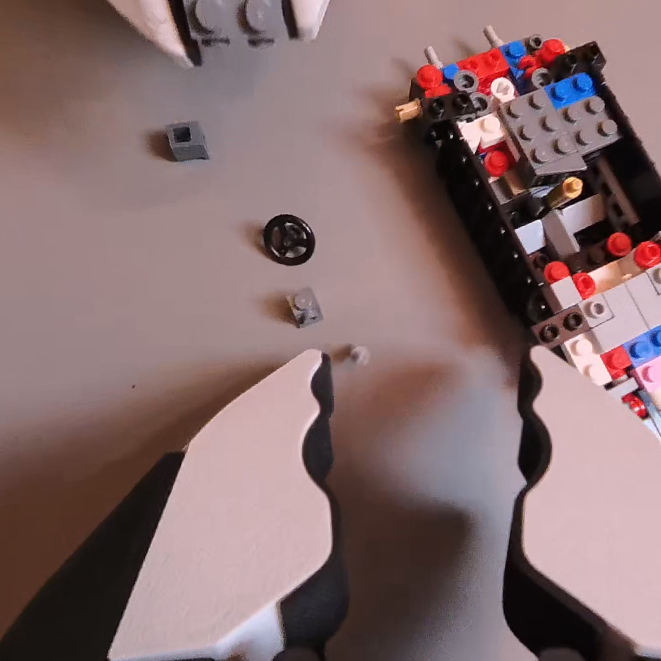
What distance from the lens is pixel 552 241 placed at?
16.1cm

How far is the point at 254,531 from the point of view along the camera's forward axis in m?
0.077

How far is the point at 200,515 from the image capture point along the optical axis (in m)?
0.082

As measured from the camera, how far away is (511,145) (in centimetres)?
15.6

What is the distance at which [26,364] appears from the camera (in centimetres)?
16.5

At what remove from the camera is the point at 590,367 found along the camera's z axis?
0.439ft

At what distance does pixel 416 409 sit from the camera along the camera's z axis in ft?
0.510

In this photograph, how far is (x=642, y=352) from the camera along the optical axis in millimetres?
134

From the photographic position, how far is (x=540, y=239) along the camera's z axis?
164 millimetres
